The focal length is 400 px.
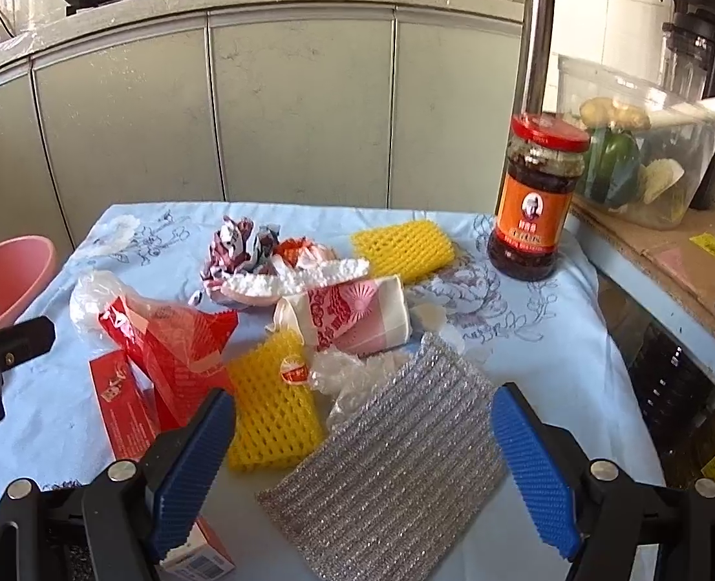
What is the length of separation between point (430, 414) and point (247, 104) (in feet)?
2.49

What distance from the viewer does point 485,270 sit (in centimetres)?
34.6

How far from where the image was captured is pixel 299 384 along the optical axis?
8.41 inches

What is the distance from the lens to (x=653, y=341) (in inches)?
20.57

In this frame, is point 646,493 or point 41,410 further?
point 41,410

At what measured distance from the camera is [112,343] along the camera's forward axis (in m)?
0.23

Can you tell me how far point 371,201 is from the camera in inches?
38.33

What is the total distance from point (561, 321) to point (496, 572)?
20.3 cm

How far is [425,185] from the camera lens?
3.255 ft

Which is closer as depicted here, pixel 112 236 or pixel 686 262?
pixel 686 262

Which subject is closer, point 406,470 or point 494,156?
point 406,470

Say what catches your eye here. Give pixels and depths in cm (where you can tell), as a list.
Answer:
- yellow foam net (272, 407)
- paper cup (356, 313): 25.9 cm
- silver scouring cloth (395, 478): 17.1 cm
- glass sauce jar (540, 197)

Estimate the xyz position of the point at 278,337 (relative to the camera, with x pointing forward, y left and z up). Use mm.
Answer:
(232, 46, -27)

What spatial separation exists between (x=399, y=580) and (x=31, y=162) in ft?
3.17

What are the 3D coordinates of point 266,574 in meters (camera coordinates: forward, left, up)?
(0.149, 0.043, -0.133)

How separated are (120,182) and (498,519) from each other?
2.921 feet

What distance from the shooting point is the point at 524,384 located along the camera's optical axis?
0.800 feet

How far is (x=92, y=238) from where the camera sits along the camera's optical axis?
37.6 centimetres
